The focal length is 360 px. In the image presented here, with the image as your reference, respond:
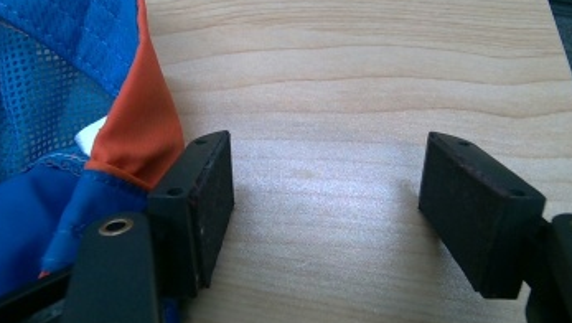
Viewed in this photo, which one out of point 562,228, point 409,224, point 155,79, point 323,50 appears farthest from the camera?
point 323,50

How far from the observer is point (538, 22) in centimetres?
13.9

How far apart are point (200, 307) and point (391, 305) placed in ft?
0.166

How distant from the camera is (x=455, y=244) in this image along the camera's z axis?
79 millimetres

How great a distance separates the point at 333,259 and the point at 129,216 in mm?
58

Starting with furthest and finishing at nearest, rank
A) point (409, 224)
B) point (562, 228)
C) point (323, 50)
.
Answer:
point (323, 50) → point (409, 224) → point (562, 228)

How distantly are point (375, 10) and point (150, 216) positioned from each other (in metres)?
0.123

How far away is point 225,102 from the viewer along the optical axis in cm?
12.6

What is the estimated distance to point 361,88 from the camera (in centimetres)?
12.7

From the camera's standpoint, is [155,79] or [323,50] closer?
[155,79]

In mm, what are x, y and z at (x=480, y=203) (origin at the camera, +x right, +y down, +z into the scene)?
(38, 8, 69)

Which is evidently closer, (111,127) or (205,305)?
(111,127)

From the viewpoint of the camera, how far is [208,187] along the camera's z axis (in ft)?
0.237

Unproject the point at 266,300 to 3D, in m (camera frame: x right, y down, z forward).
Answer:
(-0.005, 0.037, 0.097)

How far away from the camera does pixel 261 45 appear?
0.137 metres

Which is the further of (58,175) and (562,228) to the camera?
(58,175)

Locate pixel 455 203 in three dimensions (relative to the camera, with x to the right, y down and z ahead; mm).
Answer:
(37, 9, 78)

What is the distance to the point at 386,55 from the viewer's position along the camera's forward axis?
13.3cm

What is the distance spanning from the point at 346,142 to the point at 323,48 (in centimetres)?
4.2

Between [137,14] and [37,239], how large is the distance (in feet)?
0.211

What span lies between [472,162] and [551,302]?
0.029 m

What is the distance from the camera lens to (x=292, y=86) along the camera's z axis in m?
0.128

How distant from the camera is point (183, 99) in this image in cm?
12.7
